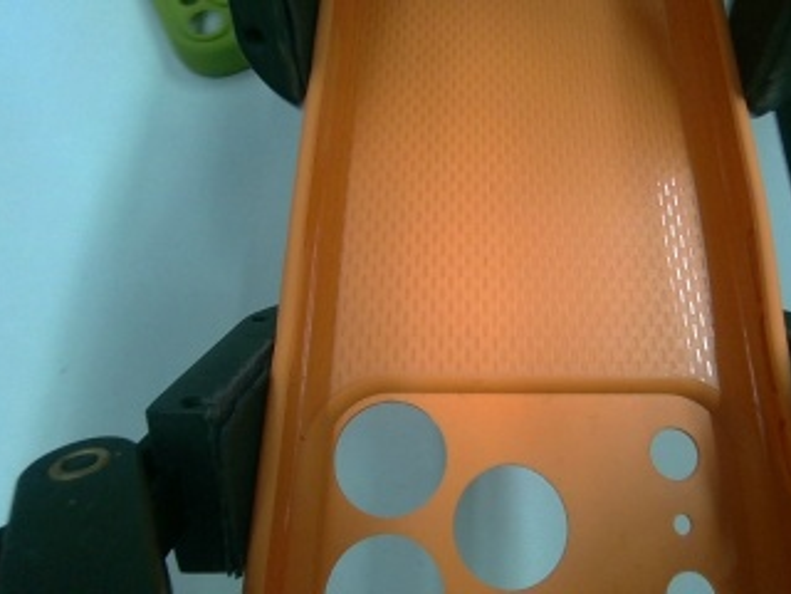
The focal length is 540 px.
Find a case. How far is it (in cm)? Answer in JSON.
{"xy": [507, 248], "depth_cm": 8.6}
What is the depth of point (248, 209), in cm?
19.2
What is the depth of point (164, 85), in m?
0.20
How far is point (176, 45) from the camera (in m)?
0.20
